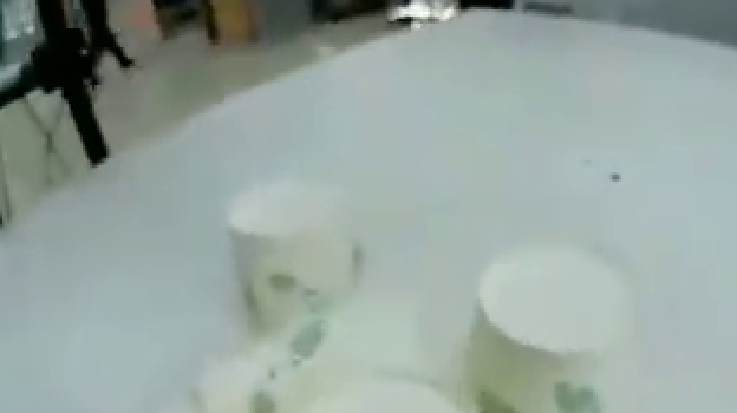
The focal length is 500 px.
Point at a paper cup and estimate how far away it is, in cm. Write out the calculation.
Location: (289, 225)
Opposite edges: (238, 267), (351, 233)
Size in pixels = √((351 − 238)² + (267 − 233)²) = 118 px
Physical size ≈ 4.9 cm
Depth = focal length × physical size / size in pixels = 500 × 4.9 / 118 = 20.8 cm
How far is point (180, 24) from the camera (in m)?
4.975
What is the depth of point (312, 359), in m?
0.158
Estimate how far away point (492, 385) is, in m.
0.145
